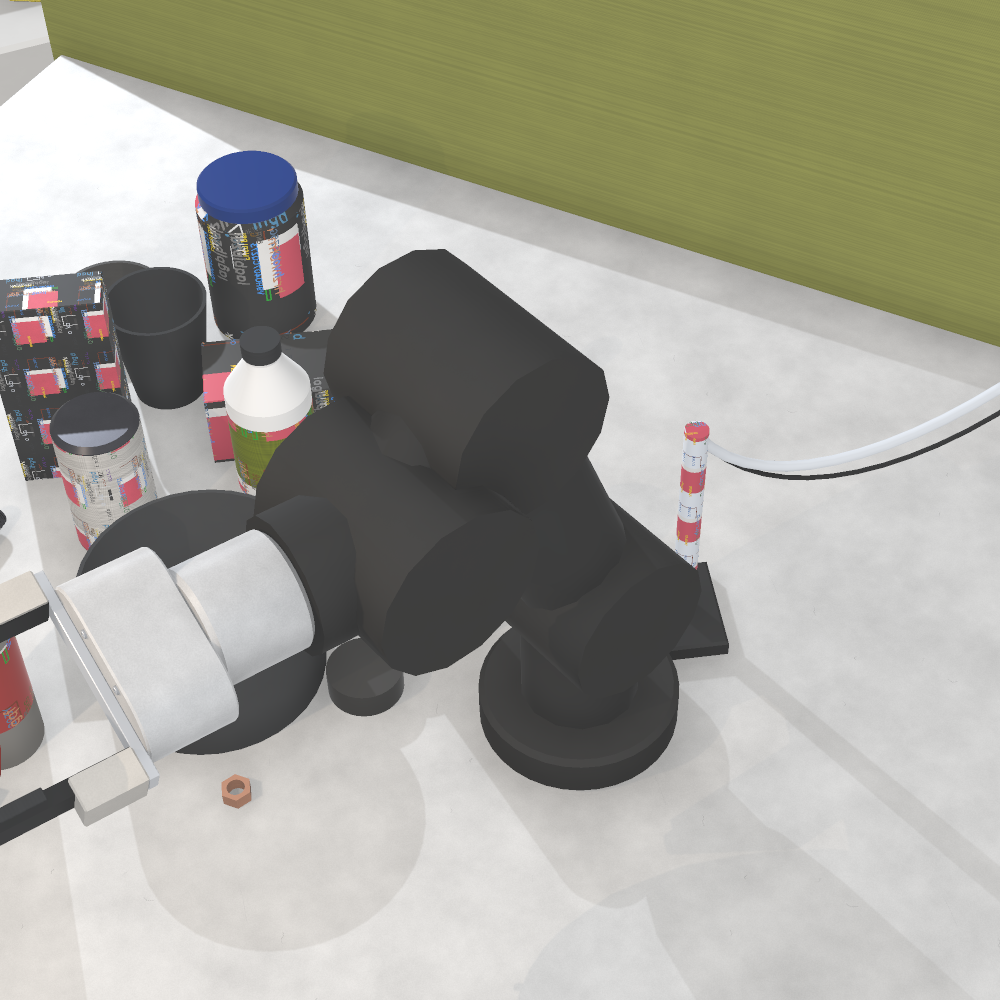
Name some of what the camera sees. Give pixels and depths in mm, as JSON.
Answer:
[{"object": "box", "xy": [54, 357], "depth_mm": 1418}, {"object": "cup", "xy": [165, 354], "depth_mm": 1507}]

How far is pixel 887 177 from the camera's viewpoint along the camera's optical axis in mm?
1535

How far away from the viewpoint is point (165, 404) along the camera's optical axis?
1557 millimetres

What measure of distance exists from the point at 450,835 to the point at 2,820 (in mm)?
433

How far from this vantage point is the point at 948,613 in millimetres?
1399

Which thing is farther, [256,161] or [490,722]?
[256,161]

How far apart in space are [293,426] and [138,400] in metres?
0.22

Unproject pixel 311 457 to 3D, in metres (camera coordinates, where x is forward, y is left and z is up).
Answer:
(1.001, 0.100, 0.023)

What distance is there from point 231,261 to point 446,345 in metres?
0.60

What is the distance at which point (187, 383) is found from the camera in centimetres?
154.6

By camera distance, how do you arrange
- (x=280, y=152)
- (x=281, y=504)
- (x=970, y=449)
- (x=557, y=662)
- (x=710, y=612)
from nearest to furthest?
(x=281, y=504)
(x=557, y=662)
(x=710, y=612)
(x=970, y=449)
(x=280, y=152)

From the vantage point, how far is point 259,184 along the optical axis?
1.53m

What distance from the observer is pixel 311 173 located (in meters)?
1.78

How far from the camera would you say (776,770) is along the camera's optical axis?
1.31m

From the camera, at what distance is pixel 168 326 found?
1.58m

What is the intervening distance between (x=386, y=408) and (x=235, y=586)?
0.13m

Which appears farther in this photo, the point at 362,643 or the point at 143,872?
the point at 362,643

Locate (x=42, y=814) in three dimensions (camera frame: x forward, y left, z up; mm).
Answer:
(912, 222, -153)
